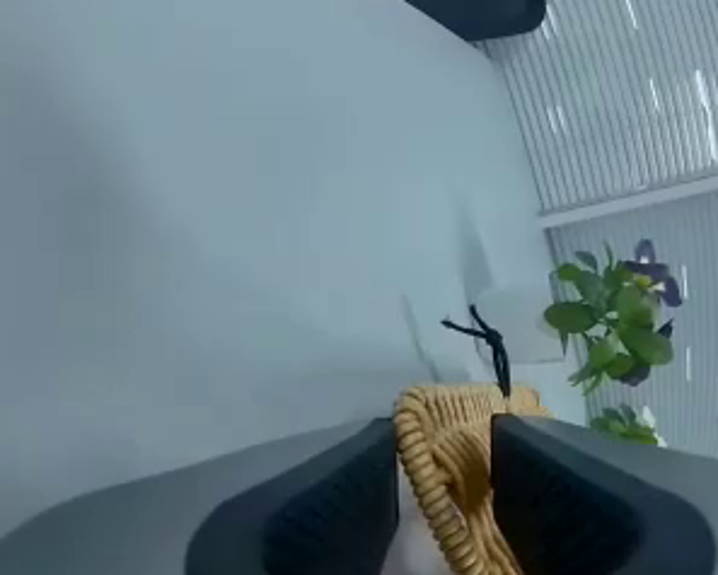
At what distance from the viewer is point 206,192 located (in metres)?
0.112

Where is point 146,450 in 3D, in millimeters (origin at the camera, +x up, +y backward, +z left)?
(-41, -87, 54)

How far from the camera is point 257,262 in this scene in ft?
0.413

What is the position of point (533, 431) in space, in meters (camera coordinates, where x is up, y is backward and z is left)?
(-0.038, -0.084, -0.043)

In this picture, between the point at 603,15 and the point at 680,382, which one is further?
the point at 680,382

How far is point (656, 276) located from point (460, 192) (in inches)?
7.19

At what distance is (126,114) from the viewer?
0.091 meters

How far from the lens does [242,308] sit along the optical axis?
118 mm

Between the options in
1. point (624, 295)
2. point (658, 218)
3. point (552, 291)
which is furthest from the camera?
point (658, 218)

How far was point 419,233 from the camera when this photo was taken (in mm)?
233

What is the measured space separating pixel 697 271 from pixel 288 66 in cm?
103.7

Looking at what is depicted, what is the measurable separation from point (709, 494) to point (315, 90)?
0.195 meters

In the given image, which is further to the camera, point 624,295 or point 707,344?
point 707,344

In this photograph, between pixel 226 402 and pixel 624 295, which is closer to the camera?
pixel 226 402

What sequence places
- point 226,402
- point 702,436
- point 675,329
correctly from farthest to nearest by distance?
point 702,436 > point 675,329 > point 226,402

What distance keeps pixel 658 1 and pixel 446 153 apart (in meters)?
0.734

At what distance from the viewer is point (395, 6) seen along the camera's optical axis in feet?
0.877

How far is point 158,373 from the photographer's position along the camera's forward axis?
0.093 meters

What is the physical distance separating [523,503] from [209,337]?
96 mm

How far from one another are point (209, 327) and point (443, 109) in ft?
1.000

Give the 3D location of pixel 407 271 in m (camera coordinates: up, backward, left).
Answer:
(0.009, -0.211, -0.028)

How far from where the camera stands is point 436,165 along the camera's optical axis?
280mm

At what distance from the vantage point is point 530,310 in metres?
0.239
